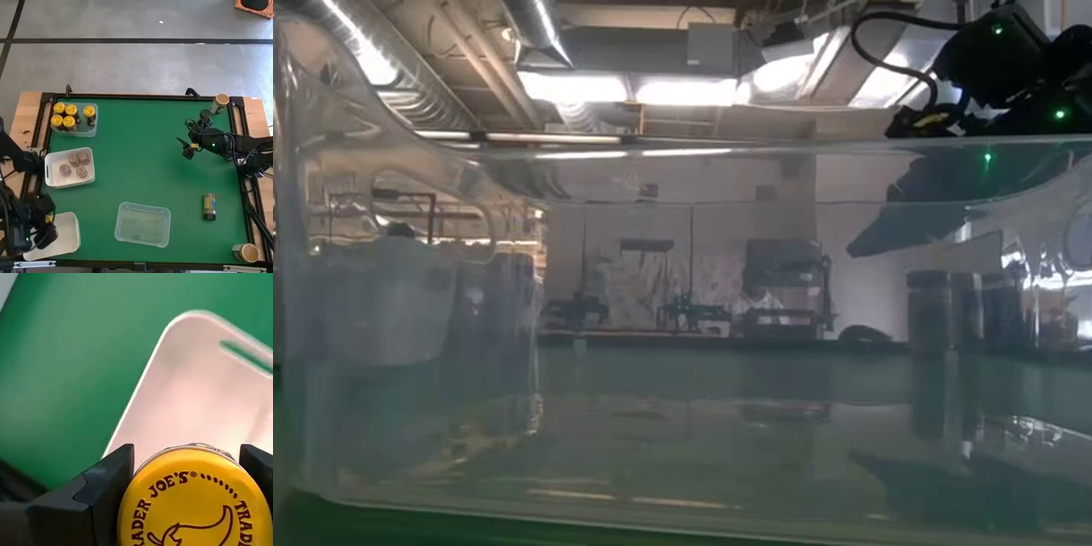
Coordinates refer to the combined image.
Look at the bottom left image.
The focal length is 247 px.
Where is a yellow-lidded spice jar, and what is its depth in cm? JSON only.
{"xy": [192, 500], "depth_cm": 7.2}
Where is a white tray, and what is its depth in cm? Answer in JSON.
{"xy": [217, 393], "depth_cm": 23.9}
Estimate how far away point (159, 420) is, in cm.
23.4
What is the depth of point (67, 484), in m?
0.067
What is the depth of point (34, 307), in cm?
20.2
